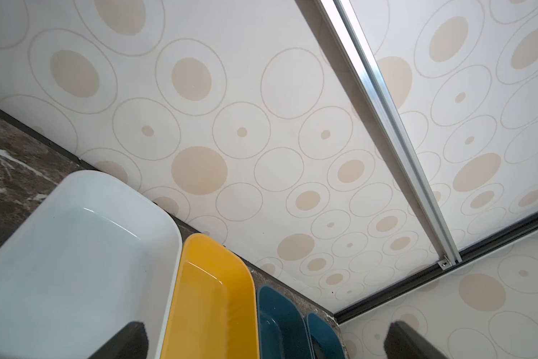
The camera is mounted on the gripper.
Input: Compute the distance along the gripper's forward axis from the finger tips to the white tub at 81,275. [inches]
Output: The white tub at 81,275 is 6.4in ahead.
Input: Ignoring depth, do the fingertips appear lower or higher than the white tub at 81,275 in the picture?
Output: The fingertips are lower in the picture.
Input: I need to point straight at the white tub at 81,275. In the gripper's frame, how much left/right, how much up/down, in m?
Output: The gripper should go 0.225m left and 0.125m down.
